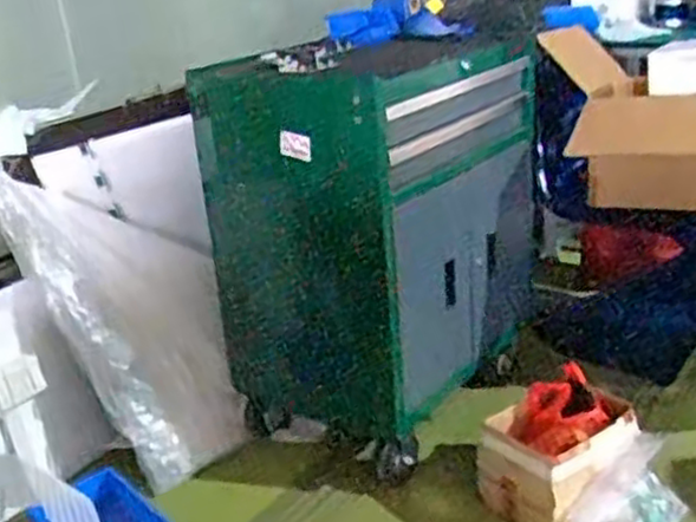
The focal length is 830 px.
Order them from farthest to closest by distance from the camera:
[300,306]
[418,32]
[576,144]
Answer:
[576,144] > [418,32] > [300,306]

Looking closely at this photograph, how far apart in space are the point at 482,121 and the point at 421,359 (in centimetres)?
58.5

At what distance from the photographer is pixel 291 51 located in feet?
5.660

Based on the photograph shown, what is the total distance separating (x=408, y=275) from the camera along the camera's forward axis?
1927 mm

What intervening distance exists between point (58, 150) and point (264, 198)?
0.490 metres

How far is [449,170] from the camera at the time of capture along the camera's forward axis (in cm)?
188.7

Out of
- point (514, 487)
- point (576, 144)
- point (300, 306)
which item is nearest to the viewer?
point (514, 487)

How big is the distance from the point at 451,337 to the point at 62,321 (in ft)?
2.850

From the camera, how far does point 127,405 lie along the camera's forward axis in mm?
1739

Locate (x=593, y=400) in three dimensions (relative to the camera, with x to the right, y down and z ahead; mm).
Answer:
(469, 267, 1579)

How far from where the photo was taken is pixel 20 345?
5.738ft

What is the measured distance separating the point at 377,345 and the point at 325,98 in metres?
0.490

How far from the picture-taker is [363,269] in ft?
5.305

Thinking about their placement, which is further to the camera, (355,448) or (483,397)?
(483,397)

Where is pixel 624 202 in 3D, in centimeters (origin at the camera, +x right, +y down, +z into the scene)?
(67.9, -14.3, 205.6)

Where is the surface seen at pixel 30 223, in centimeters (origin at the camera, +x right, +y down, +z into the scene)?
(-64.9, -7.6, 169.9)

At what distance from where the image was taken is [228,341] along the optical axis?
189.4 cm

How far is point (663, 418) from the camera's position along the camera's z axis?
2.061 metres

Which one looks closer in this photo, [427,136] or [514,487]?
[514,487]

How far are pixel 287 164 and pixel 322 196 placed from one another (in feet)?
0.307

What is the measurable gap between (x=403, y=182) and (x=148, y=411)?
73.9cm

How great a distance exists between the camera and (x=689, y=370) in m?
2.024

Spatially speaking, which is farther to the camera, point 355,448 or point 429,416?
point 429,416
